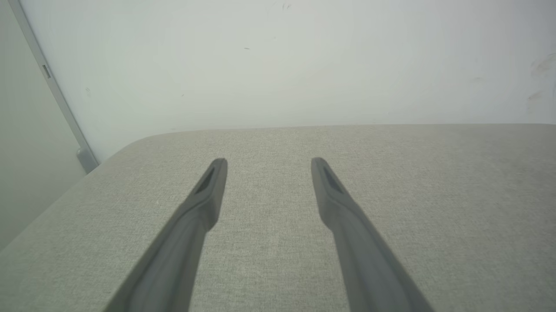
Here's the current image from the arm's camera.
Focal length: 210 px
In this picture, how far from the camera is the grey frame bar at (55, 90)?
636 mm

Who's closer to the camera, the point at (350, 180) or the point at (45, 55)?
The point at (350, 180)

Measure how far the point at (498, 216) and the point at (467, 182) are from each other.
62 mm

